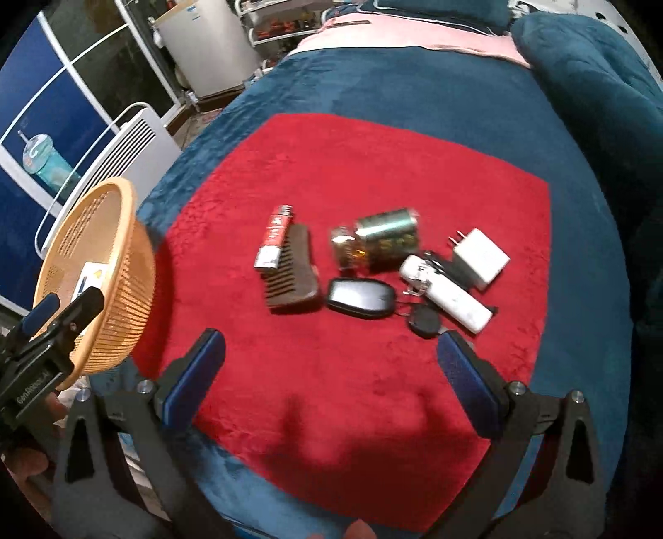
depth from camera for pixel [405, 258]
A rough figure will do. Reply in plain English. From where the picture was taken, pixel [405, 258] is about 22 cm away.
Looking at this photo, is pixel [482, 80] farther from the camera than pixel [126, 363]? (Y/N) Y.
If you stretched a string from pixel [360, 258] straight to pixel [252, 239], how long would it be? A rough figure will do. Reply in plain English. From pixel [360, 258] to pixel [252, 239] it is 12 cm.
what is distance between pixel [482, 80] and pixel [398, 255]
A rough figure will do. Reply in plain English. The straight-line distance between pixel [482, 80] and pixel [398, 255] is 54 cm.
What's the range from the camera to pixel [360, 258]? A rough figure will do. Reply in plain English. In camera coordinates, pixel [360, 258] has a depth of 22 cm.
